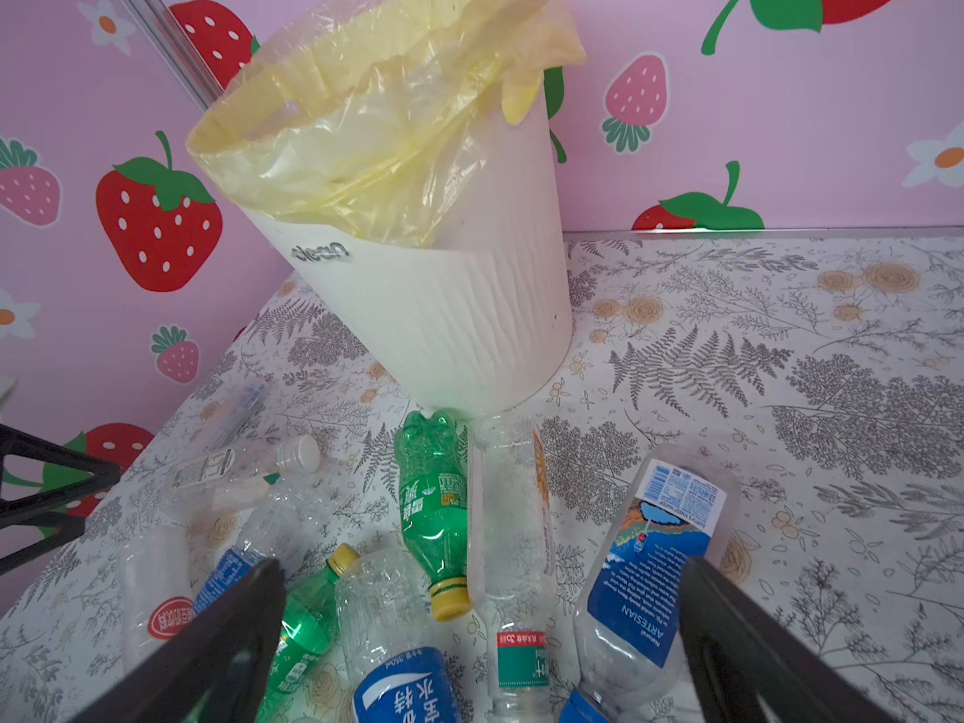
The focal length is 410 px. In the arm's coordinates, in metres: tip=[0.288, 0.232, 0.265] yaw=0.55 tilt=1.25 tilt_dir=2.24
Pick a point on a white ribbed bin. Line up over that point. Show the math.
White ribbed bin: pixel (458, 312)
Going straight down, the gripper lands at: (590, 694)
Error right in the picture ≈ -0.047 m
Error up in the picture ≈ 0.209 m
Picture right, in the arm's axes = (cos(yaw), sin(yaw)) = (cos(0.55), sin(0.55)) = (0.853, 0.523)
Picture up, in the arm's axes = (-sin(yaw), cos(yaw)) = (-0.523, 0.853)
Move = error right × picture right + error up × picture up = -0.047 × (0.853, 0.523) + 0.209 × (-0.523, 0.853) = (-0.149, 0.154) m
Target = tip + move = (0.288, 0.232) + (-0.149, 0.154) = (0.139, 0.386) m
Length of the move = √((-0.149)² + 0.154²) = 0.214 m
Lined up already (within 0.02 m)? 0.214 ≥ 0.02, so no
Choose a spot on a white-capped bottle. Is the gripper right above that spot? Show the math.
White-capped bottle: pixel (510, 520)
Going straight down, the gripper lands at: (590, 694)
Error right in the picture ≈ -0.037 m
Error up in the picture ≈ 0.092 m
Picture right, in the arm's axes = (cos(yaw), sin(yaw)) = (cos(0.55), sin(0.55)) = (0.853, 0.523)
Picture up, in the arm's axes = (-sin(yaw), cos(yaw)) = (-0.523, 0.853)
Move = error right × picture right + error up × picture up = -0.037 × (0.853, 0.523) + 0.092 × (-0.523, 0.853) = (-0.080, 0.059) m
Target = tip + move = (0.288, 0.232) + (-0.080, 0.059) = (0.208, 0.291) m
Length of the move = √((-0.080)² + 0.059²) = 0.099 m
Lined up (within 0.02 m)? 0.099 ≥ 0.02, so no
